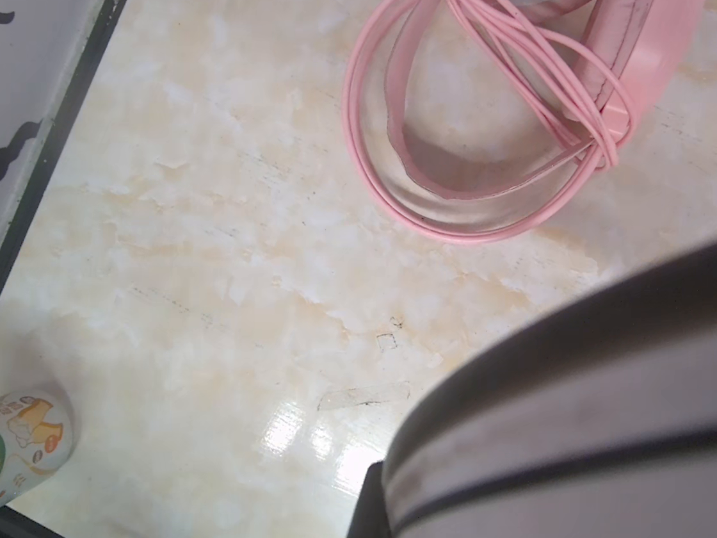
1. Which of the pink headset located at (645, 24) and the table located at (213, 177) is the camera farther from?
table
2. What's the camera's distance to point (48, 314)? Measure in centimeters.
36.0
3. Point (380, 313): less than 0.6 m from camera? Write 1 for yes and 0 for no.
1
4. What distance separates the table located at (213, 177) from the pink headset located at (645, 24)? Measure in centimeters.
29.5
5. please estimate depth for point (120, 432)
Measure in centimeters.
35.3
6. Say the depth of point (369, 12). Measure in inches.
12.5
